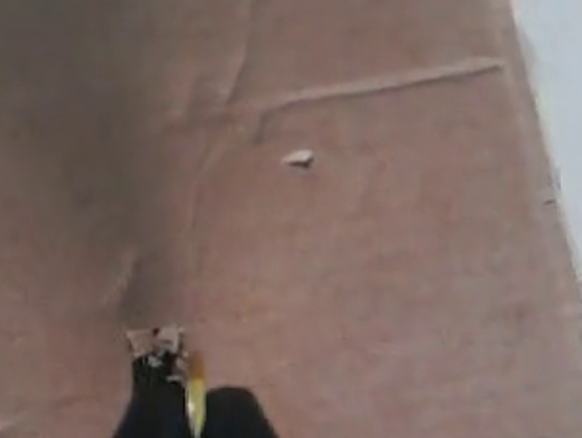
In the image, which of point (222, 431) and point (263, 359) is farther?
point (263, 359)

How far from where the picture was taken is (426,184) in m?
0.167

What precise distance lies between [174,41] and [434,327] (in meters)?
0.065

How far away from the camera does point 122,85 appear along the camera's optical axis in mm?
159

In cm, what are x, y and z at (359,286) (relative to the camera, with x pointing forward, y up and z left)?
(16.2, -1.1, -1.1)

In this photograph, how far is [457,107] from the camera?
170 millimetres

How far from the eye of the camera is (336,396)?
15.8cm

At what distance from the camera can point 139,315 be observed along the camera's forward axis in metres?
0.154

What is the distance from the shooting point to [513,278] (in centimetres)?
16.7

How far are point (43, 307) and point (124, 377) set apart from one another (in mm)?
17

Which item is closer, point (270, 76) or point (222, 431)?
point (222, 431)

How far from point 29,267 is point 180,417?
0.188ft

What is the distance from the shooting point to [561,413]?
0.538ft

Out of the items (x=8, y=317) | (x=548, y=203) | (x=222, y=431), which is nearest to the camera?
(x=222, y=431)

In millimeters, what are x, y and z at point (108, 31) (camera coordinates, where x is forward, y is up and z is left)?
(160, 32, 31)

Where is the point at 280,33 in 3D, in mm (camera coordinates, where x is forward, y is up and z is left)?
(166, 32, 2)

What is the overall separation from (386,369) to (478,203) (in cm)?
3.3

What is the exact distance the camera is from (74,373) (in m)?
0.151

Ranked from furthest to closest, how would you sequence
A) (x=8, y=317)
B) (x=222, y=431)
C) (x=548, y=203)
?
1. (x=548, y=203)
2. (x=8, y=317)
3. (x=222, y=431)

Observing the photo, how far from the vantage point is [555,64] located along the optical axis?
0.964ft

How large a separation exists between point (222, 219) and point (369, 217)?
0.082ft

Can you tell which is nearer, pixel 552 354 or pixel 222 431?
pixel 222 431

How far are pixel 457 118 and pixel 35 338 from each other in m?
0.081
